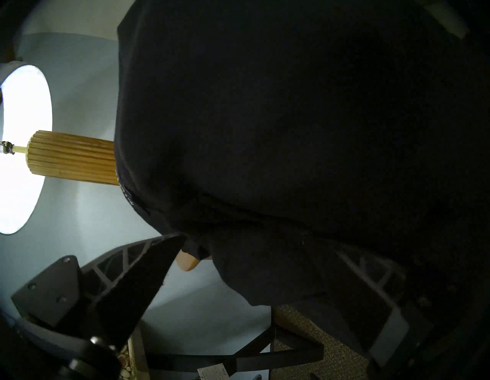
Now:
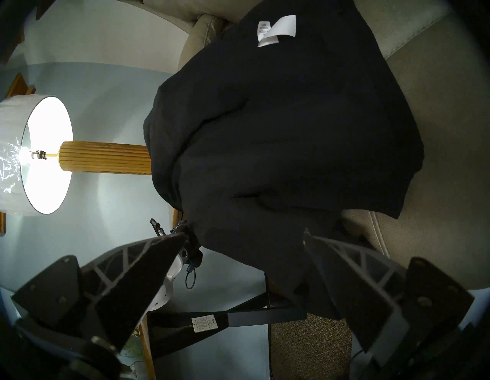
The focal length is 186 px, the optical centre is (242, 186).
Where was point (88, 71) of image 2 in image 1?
[83, 47]
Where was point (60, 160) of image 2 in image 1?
[29, 159]
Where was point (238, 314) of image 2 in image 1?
[248, 359]
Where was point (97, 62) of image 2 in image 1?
[94, 38]
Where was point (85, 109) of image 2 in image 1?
[71, 91]
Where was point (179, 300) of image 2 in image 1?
[174, 338]
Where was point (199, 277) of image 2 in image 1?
[199, 312]
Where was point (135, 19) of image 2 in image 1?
out of view
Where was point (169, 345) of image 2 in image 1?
out of view
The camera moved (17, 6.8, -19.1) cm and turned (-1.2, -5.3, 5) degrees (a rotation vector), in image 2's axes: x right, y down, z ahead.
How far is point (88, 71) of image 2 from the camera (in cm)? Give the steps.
In image 1: (83, 47)
Lens distortion: too large to triangulate
Depth ≈ 103.1 cm
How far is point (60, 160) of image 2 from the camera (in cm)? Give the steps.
In image 1: (29, 159)
Lens distortion: too large to triangulate
Depth ≈ 56.7 cm
